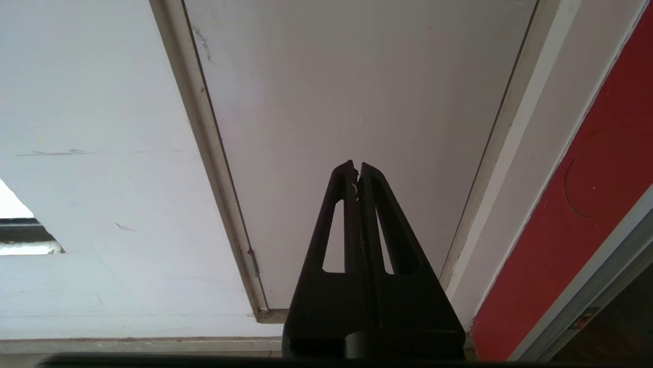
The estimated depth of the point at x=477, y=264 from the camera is 81.5 centimetres.
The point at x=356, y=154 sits 64.2 centimetres from the camera.
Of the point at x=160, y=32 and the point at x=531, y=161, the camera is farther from the point at x=531, y=161.
